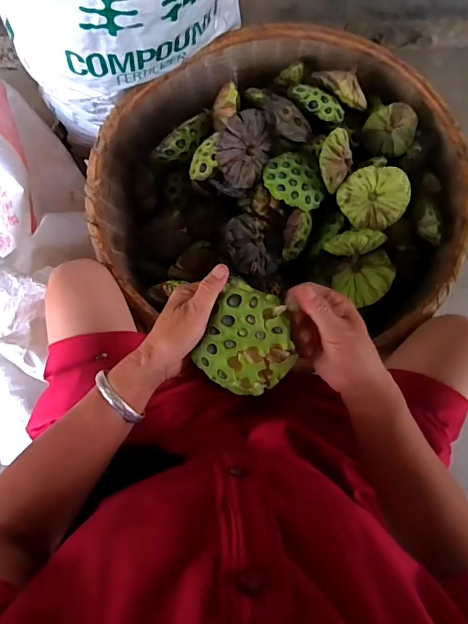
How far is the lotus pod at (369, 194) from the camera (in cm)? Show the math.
Edges: (336, 198), (410, 198)
True size ≈ 12.2 cm
Size in pixels = 410 − 336 = 74 px
Focal length ≈ 430 px
Distance from the camera = focal length × true size / size in pixels = 430 × 12.2 / 74 = 70.9 cm
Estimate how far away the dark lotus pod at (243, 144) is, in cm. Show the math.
Edges: (251, 108), (236, 189)
True size ≈ 13.1 cm
Size in pixels = √((251 − 236)² + (189 − 108)²) = 82 px
Distance from the camera = focal length × true size / size in pixels = 430 × 13.1 / 82 = 68.7 cm
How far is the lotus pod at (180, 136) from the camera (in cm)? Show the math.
Edges: (153, 160), (209, 111)
True size ≈ 12.9 cm
Size in pixels = √((209 − 153)² + (160 − 111)²) = 74 px
Distance from the camera = focal length × true size / size in pixels = 430 × 12.9 / 74 = 75.0 cm
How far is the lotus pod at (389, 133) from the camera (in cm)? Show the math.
Edges: (361, 130), (416, 130)
True size ≈ 9.4 cm
Size in pixels = 416 − 361 = 55 px
Distance from the camera = focal length × true size / size in pixels = 430 × 9.4 / 55 = 73.5 cm
